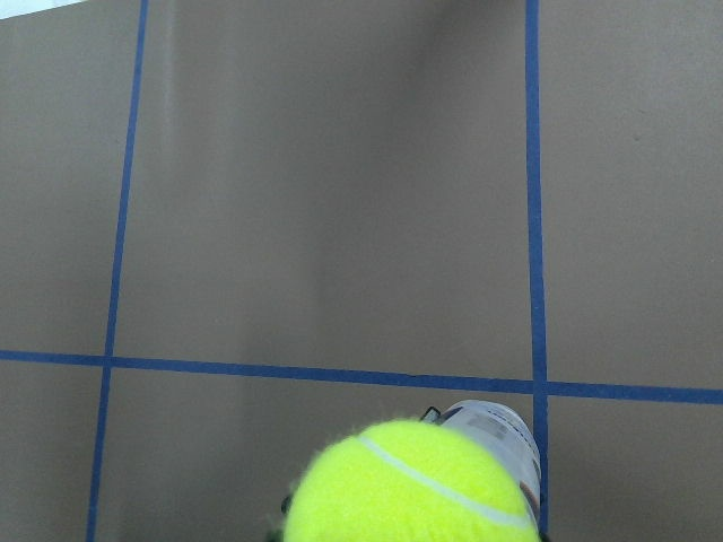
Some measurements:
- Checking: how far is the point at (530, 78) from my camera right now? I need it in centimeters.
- ~39.5 centimeters.
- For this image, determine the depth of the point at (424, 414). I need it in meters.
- ~0.381 meters.
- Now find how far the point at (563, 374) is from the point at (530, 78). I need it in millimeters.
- ~221 millimeters.
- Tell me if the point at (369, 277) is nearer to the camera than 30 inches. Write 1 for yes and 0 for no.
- 1
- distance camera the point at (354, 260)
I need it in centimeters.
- ~41.8 centimeters.
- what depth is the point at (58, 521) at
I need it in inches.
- ~18.5 inches.
